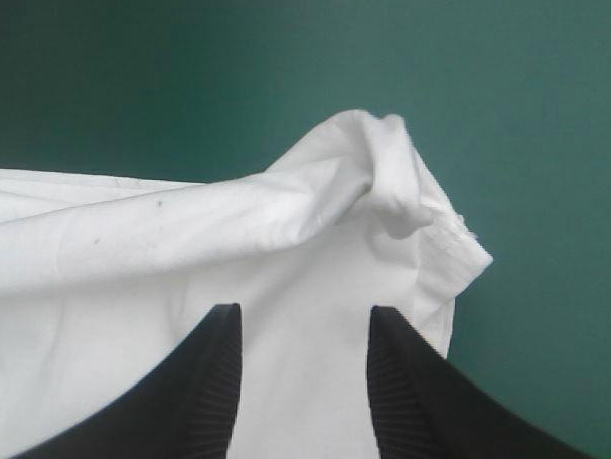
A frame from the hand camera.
Camera-to-point at pixel (x=451, y=235) range? Roughly is fine. Reply in plain English.
Answer:
Looks like 0.21 m.
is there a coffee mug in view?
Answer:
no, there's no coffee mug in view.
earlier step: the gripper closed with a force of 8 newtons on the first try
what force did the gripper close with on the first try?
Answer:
8 newtons
Which is closest to the camera between the spot at pixel (x=370, y=224) and the spot at pixel (x=397, y=434)? Reply in plain English.
Answer:
Pretty sure it's the spot at pixel (x=397, y=434).
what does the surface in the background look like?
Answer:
it's a plain, dark green surface.
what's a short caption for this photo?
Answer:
crumpled cloth near a gripper
